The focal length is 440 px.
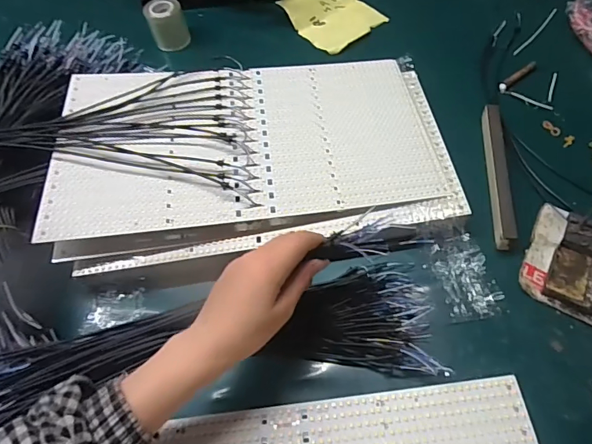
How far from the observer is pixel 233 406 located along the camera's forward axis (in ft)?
1.431

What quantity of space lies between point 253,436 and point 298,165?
0.266 metres

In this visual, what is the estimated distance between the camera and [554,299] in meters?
0.440

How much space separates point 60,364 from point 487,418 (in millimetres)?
383

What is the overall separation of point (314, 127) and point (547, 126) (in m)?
0.313

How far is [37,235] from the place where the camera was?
0.447 meters

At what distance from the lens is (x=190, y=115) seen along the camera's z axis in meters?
0.524

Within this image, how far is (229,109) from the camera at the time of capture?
528 mm

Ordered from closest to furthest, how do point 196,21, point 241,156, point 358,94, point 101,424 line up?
point 101,424 < point 241,156 < point 358,94 < point 196,21

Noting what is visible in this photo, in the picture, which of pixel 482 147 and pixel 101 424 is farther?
pixel 482 147

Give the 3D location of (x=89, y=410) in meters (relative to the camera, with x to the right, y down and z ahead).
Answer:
(-0.139, 0.126, 0.329)

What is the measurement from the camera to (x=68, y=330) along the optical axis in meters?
0.463

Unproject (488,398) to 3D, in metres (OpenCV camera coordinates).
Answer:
(0.173, 0.156, 0.399)

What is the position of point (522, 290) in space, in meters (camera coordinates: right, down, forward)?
(0.236, 0.070, 0.448)

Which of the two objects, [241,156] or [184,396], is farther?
[241,156]

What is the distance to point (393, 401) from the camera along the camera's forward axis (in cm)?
40.8

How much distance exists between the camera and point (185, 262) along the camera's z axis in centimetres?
48.3

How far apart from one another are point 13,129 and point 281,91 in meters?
0.299

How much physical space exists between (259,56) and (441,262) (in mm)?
501

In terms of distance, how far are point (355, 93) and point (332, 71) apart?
0.163 feet

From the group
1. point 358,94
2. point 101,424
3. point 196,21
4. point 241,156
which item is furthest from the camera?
point 196,21

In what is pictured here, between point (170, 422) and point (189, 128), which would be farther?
point (189, 128)

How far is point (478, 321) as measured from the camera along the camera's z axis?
1.438 feet
